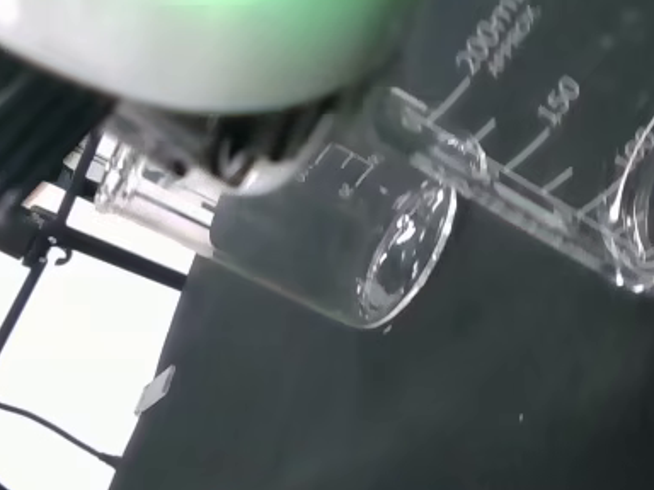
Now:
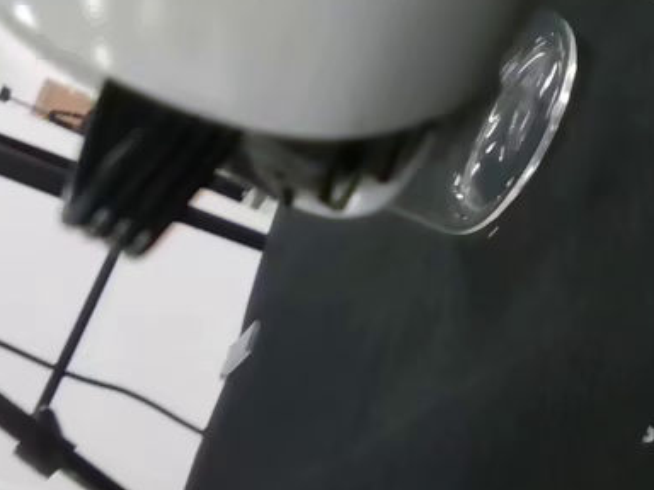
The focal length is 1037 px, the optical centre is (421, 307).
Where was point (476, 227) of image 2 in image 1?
[374, 324]
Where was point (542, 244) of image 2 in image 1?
[423, 348]
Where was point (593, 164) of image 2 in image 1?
[463, 294]
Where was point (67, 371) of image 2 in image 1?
out of view
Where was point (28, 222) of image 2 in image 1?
out of view
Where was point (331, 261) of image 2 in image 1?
[247, 323]
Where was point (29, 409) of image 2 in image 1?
out of view
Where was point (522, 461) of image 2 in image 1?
out of view
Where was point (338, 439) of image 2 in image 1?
[252, 482]
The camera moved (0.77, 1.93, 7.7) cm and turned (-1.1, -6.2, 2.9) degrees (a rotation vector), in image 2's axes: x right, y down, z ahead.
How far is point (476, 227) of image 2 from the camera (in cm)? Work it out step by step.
In image 1: (374, 324)
Lens distortion: small
With the camera's turn undone = (374, 324) rotated by (1.1, 6.2, -2.9) degrees = (487, 304)
Parallax in y = 304 - 227 = 77 px
Pixels from centre = 304 - 307 = -3 px
Depth = (focal length * move down - pixels from centre * move ahead) / parallax = (1037 * 1.93 - (-3) * 7.7) / 77 = (2001.41 - (-23.1)) / 77 = 2024.51 / 77 = 26.3 cm
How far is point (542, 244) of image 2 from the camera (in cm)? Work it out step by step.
In image 1: (423, 348)
Lens distortion: small
With the camera's turn undone = (423, 348) rotated by (1.1, 6.2, -2.9) degrees = (537, 325)
Parallax in y = 325 - 244 = 81 px
Pixels from centre = 325 - 307 = 18 px
Depth = (focal length * move down - pixels from centre * move ahead) / parallax = (1037 * 1.93 - 18 * 7.7) / 81 = (2001.41 - 138.6) / 81 = 1862.81 / 81 = 23.0 cm
